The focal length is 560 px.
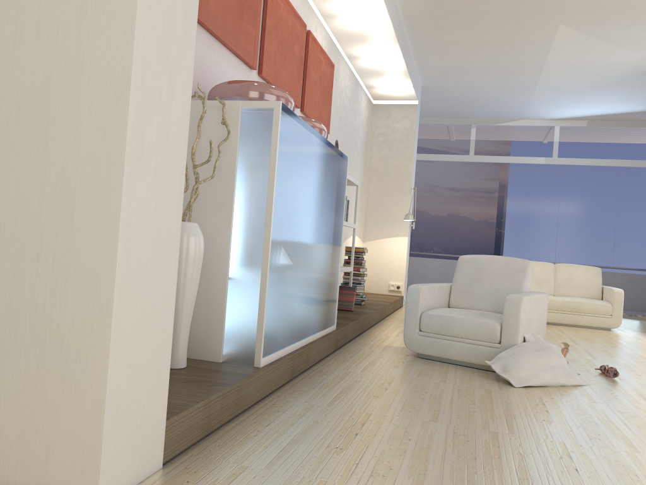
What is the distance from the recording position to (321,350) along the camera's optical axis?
3996 mm

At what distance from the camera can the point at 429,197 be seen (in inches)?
654

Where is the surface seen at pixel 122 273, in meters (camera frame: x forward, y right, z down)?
(1.65, -0.59, 0.09)

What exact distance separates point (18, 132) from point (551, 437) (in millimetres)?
2543

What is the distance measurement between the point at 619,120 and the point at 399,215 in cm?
492

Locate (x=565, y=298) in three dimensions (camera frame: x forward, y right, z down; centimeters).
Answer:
(772, 335, 77)

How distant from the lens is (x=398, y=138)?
885 centimetres

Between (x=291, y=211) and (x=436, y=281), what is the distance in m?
9.48

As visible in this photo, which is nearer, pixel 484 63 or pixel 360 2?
pixel 360 2

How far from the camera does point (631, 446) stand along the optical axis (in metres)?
2.59

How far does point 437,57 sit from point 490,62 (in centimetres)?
75

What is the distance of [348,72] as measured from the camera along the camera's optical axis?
283 inches

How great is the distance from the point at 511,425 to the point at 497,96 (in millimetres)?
7725

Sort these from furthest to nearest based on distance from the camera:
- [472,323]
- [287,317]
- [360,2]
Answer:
[360,2] > [472,323] > [287,317]

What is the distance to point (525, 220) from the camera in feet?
35.4

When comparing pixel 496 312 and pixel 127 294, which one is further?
pixel 496 312

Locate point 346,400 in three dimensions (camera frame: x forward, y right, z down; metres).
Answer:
(3.03, 0.13, 0.85)

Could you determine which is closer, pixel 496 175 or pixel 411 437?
pixel 411 437

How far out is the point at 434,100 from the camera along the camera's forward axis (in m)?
9.92

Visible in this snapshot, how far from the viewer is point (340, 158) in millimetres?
4267

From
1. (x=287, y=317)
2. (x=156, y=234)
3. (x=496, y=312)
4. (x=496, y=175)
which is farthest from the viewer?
(x=496, y=175)

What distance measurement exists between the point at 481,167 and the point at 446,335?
1404cm

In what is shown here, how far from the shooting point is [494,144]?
1815 centimetres
